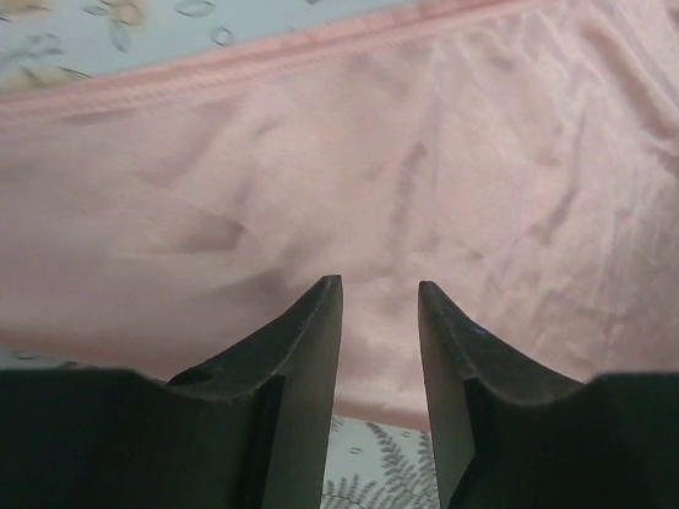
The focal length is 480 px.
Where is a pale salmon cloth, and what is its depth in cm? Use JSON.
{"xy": [499, 144], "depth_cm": 23.2}
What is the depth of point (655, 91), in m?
0.317
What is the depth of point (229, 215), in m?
0.159
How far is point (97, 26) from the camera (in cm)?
13.6
